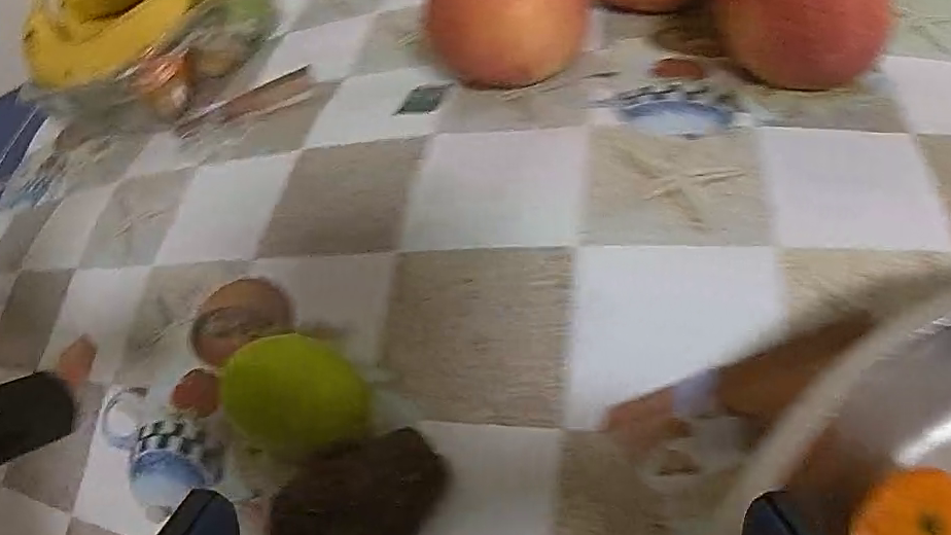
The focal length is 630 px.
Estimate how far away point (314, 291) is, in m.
0.228
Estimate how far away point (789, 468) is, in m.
0.129
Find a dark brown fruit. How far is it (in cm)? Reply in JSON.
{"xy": [354, 505], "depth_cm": 15.5}
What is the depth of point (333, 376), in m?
0.177
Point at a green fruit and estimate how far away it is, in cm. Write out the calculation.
Position in the image: (291, 394)
Edges: (275, 335), (313, 452)
Apparent span = sqrt((313 - 275)^2 + (452 - 335)^2) = 123 px
Real span ≈ 3.6 cm
Depth = focal length * real span / apparent span = 630 * 3.6 / 123 = 18.4 cm
